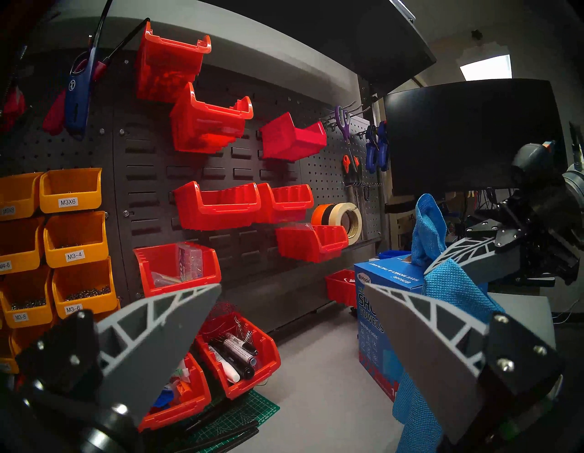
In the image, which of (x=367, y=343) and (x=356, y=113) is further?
(x=356, y=113)

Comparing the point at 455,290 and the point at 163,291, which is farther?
the point at 163,291

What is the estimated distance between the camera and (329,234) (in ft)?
1.81

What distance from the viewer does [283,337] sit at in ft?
2.10

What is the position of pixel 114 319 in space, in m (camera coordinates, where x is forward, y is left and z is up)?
(0.064, 0.058, -0.030)

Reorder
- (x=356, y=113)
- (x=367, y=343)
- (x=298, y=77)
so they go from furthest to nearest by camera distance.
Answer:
(x=356, y=113), (x=298, y=77), (x=367, y=343)

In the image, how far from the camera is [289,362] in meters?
0.52

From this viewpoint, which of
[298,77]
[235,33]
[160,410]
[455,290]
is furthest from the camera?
[298,77]

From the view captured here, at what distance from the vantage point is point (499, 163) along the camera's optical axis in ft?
1.88

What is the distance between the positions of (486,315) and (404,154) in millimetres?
695

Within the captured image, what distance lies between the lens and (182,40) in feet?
1.70

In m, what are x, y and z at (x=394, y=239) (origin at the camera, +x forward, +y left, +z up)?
(1.231, -0.586, -0.065)

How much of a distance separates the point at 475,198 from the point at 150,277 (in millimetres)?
1919

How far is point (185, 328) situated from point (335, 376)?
19.31 inches

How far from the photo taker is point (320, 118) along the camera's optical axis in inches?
28.05

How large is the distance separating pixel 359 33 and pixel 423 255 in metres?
0.69

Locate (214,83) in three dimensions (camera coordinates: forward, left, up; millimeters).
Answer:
(475, 179, 333)

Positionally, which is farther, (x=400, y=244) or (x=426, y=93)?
(x=400, y=244)

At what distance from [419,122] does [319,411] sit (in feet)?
2.74

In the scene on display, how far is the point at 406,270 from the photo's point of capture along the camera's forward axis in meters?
0.39

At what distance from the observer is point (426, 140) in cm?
67.3

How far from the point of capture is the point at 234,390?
0.30 metres

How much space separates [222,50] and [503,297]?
49.03 inches
